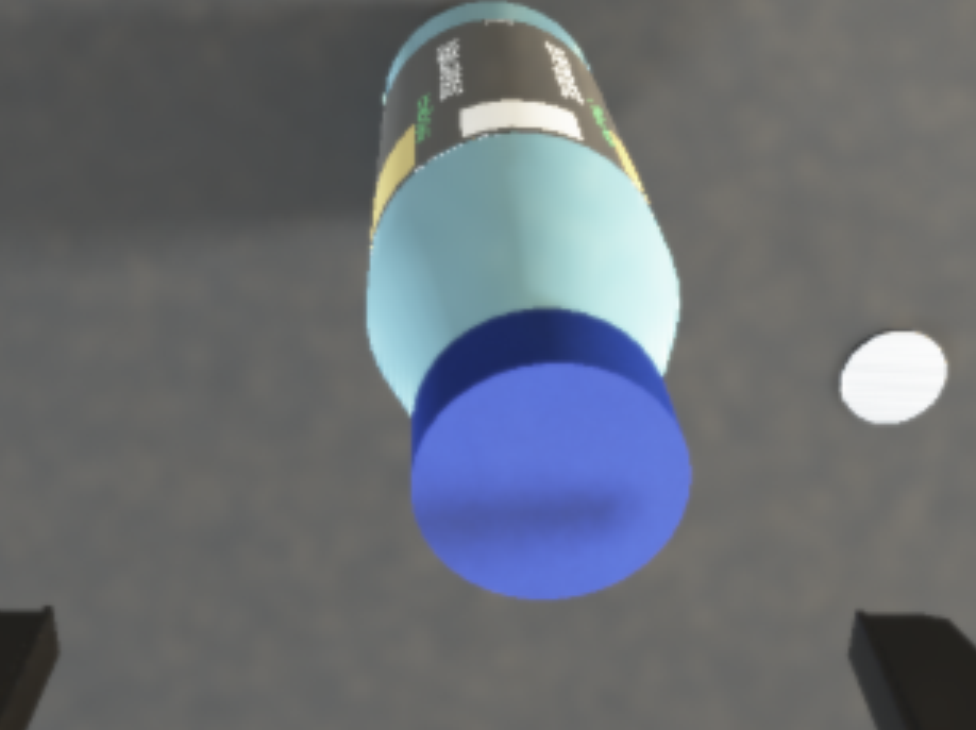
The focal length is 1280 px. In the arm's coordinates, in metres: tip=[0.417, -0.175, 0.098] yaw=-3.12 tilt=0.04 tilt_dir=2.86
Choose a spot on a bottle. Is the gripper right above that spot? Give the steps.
Bottle: pixel (524, 310)
Going straight down, the gripper lands at: (453, 497)
Gap right in the picture ≈ 0.007 m
Gap up in the picture ≈ 0.016 m
Picture right, in the arm's axes = (cos(yaw), sin(yaw)) = (cos(-3.12), sin(-3.12)) = (-1.000, -0.022)
Picture up, in the arm's axes = (-sin(yaw), cos(yaw)) = (0.022, -1.000)
Move = gap right * picture right + gap up * picture up = 0.007 * (-1.000, -0.022) + 0.016 * (0.022, -1.000) = (-0.007, -0.016) m
Target = tip + move = (0.417, -0.175) + (-0.007, -0.016) = (0.410, -0.191) m
Distance to move = sqrt((-0.007)^2 + (-0.016)^2) = 0.017 m
Lined up (within 0.02 m)? 0.017 < 0.02, so yes
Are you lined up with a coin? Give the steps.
Coin: pixel (891, 374)
Going straight down, the gripper lands at: (453, 497)
Gap right in the picture ≈ 0.103 m
Gap up in the picture ≈ -0.059 m (as if seen from straight overhead; perspective puts the point's pixel above the landing spot)
Picture right, in the arm's axes = (cos(yaw), sin(yaw)) = (cos(-3.12), sin(-3.12)) = (-1.000, -0.022)
Picture up, in the arm's axes = (-sin(yaw), cos(yaw)) = (0.022, -1.000)
Move = gap right * picture right + gap up * picture up = 0.103 * (-1.000, -0.022) + (-0.059) * (0.022, -1.000) = (-0.104, 0.057) m
Target = tip + move = (0.417, -0.175) + (-0.104, 0.057) = (0.313, -0.118) m
Distance to move = sqrt((-0.104)^2 + 0.057^2) = 0.119 m
Lined up (within 0.02 m)? 0.119 >= 0.02, so no
